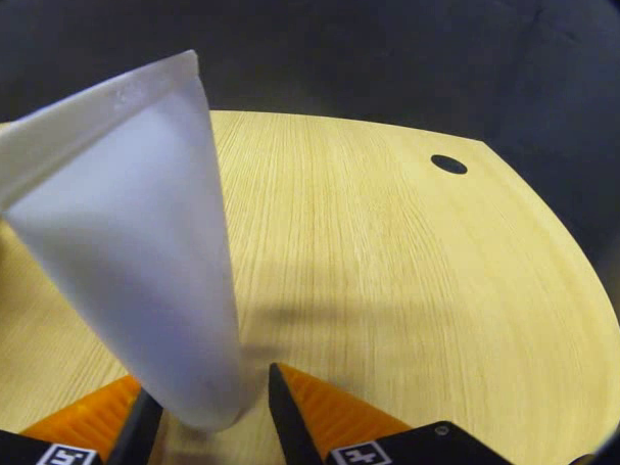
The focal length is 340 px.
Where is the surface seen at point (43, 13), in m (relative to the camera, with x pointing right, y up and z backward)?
(-0.370, 0.405, -0.263)

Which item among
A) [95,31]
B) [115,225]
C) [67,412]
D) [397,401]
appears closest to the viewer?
[115,225]

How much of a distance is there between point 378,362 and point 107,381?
0.153 metres

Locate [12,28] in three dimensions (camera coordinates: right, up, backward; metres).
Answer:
(-0.451, 0.411, -0.261)

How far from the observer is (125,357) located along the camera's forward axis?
0.067m

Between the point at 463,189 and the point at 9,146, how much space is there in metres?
0.395

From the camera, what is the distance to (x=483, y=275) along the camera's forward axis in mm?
243

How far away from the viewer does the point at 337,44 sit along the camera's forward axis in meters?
0.378

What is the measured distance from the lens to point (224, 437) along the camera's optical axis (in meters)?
0.124

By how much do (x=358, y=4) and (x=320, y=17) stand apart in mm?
59

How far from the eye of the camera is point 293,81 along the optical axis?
428mm

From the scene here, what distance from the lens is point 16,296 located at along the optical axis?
0.161 metres

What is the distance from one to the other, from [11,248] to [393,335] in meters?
0.313

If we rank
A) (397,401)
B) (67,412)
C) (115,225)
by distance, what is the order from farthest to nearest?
(397,401) > (67,412) > (115,225)

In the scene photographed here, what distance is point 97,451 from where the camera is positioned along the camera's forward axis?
2.34 inches

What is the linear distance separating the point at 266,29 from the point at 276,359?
16.96 inches

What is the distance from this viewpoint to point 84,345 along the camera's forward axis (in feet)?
0.489

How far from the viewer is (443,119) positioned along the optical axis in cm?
46.6

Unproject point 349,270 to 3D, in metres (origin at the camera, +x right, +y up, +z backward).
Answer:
(0.029, -0.030, -0.232)

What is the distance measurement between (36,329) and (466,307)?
297mm

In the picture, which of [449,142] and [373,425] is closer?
[373,425]

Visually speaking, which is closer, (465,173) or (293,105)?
(465,173)

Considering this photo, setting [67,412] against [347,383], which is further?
[347,383]
